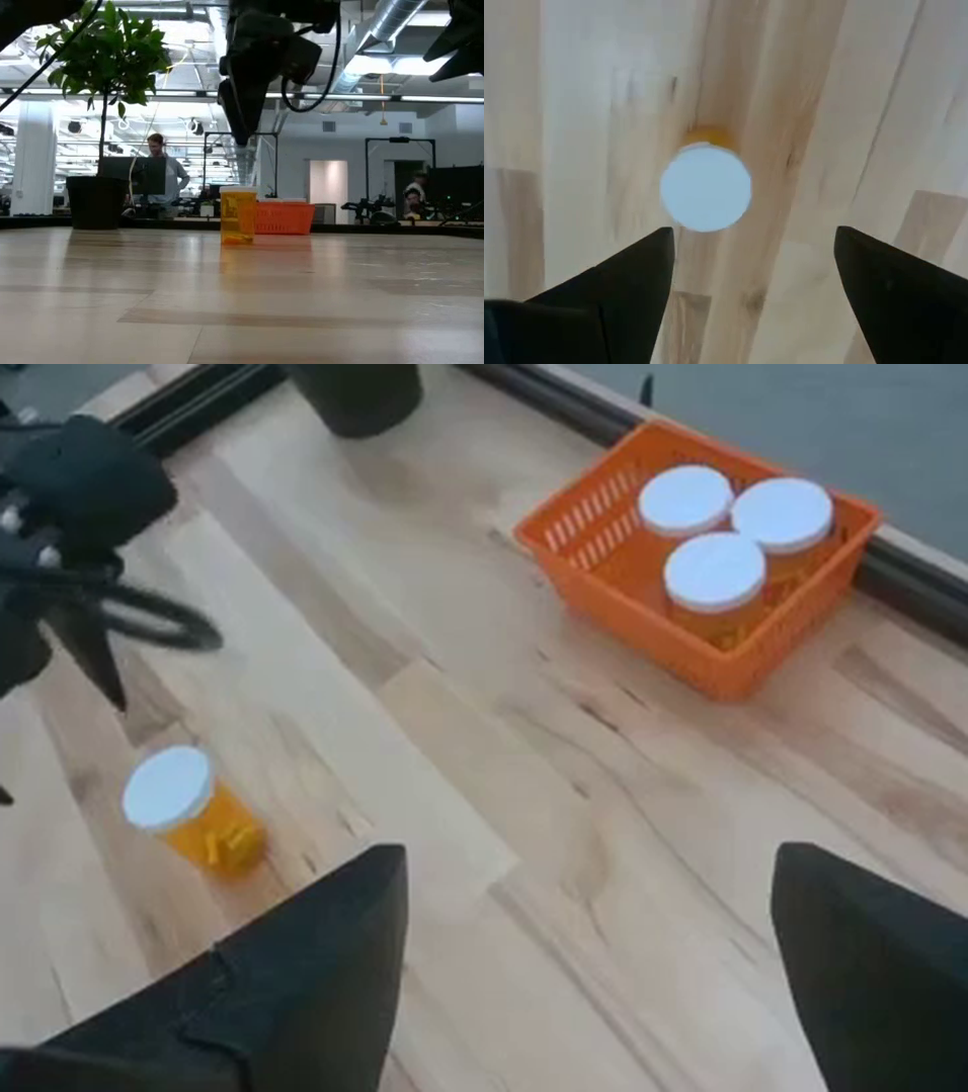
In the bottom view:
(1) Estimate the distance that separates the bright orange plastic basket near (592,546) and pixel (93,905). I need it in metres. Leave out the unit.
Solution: 0.337
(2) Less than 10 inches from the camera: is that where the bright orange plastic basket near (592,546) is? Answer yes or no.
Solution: no
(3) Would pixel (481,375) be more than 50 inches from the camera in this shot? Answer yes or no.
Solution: no
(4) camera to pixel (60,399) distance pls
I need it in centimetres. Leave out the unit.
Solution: 278.2
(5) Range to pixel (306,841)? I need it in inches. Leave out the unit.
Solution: 17.8
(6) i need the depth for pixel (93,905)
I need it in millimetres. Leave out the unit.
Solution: 469
